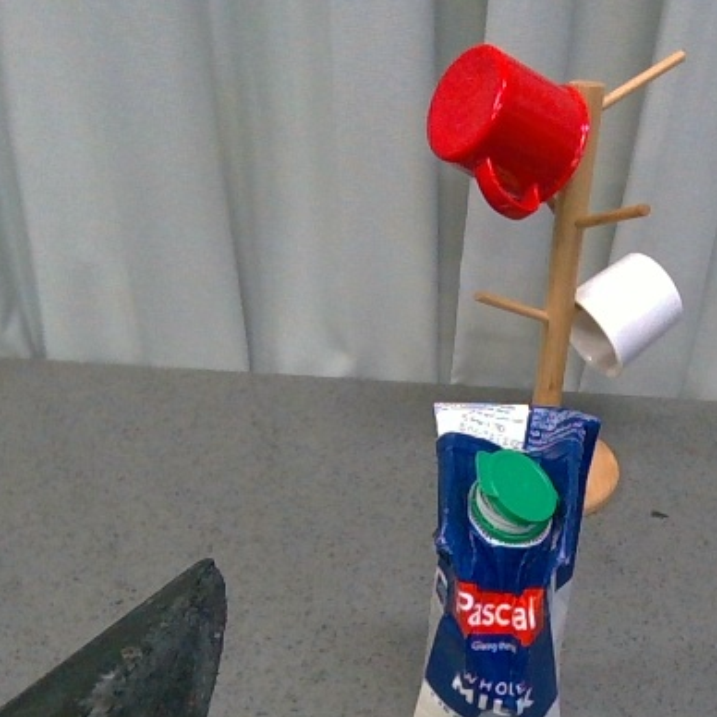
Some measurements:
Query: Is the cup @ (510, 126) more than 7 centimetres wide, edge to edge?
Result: Yes.
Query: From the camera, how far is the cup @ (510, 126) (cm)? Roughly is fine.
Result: Looks like 40 centimetres.
